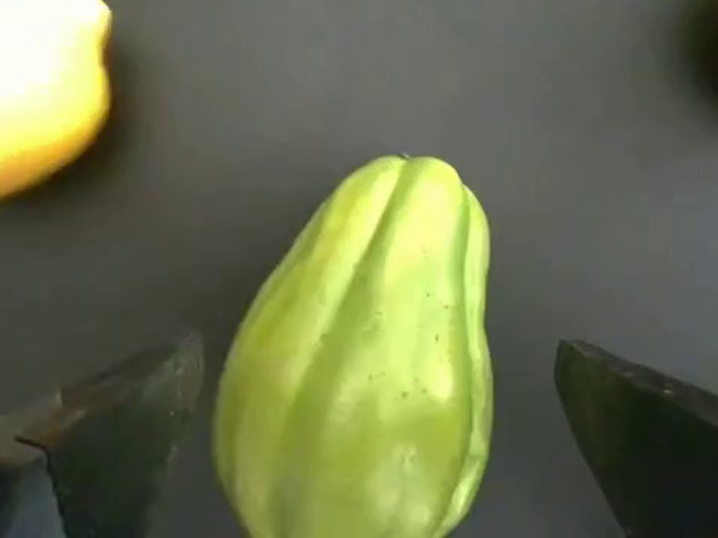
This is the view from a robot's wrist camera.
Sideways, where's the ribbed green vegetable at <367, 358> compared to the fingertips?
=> Maybe 0.005 meters left.
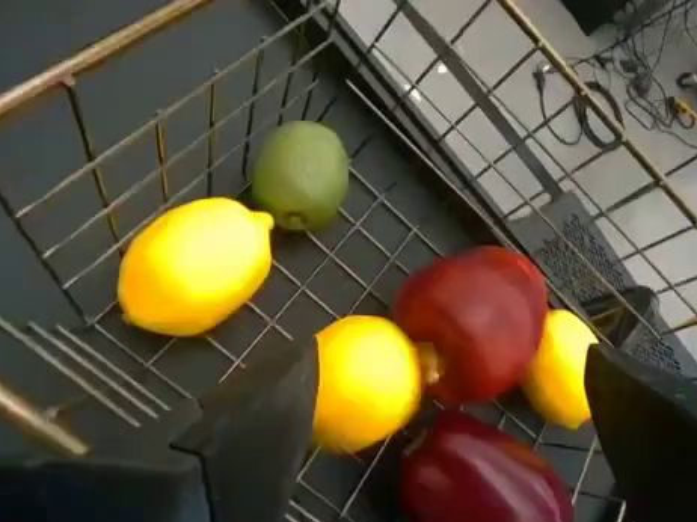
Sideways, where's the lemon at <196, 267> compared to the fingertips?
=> Maybe 0.097 meters left.
